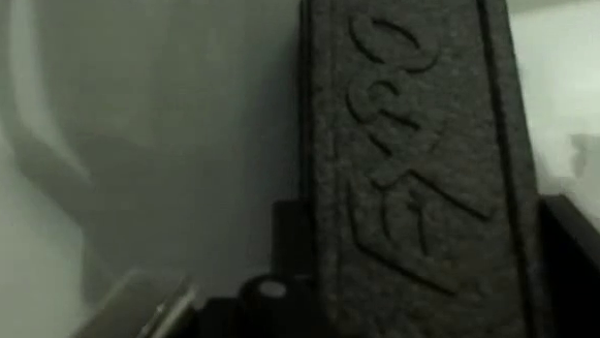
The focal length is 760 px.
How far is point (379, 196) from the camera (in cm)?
15.6
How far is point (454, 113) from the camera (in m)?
0.165
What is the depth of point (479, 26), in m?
0.178
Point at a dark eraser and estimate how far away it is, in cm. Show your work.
Location: (420, 185)
Opposite edges: (305, 192), (531, 155)
Size in pixels = √((531 - 305)² + (192 - 155)²) = 229 px
True size ≈ 4.9 cm
Distance from the camera = focal length × true size / size in pixels = 760 × 4.9 / 229 = 16.3 cm
